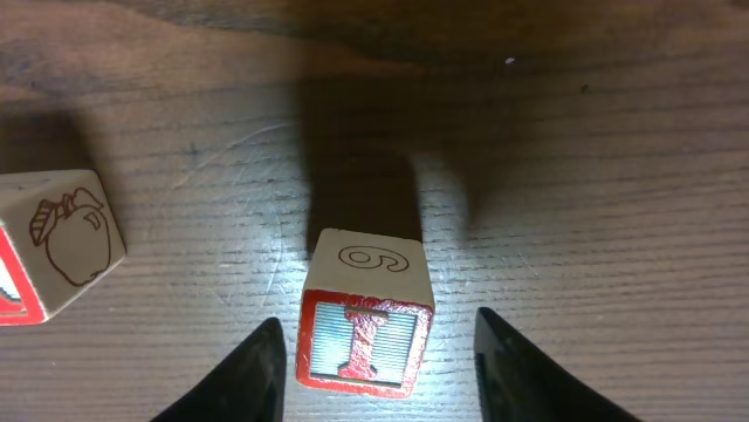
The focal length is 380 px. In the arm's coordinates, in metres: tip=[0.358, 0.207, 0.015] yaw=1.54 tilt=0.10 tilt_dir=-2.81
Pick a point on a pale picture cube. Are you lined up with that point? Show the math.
Pale picture cube: at (61, 240)
Going straight down, the gripper lands at: (370, 348)
Error right in the picture: about -0.076 m
Error up in the picture: about 0.027 m
Picture right, in the arm's axes = (cos(yaw), sin(yaw)) = (cos(1.54), sin(1.54)) = (0.031, 1.000)
Picture up, in the arm's axes = (-sin(yaw), cos(yaw)) = (-1.000, 0.031)
Move = error right * picture right + error up * picture up = -0.076 * (0.031, 1.000) + 0.027 * (-1.000, 0.031) = (-0.029, -0.075) m
New position = tip + move = (0.358, 0.207) + (-0.029, -0.075) = (0.329, 0.132) m
Distance to move = sqrt((-0.029)^2 + (-0.075)^2) = 0.080 m
Lined up (within 0.02 m)? 0.080 >= 0.02, so no
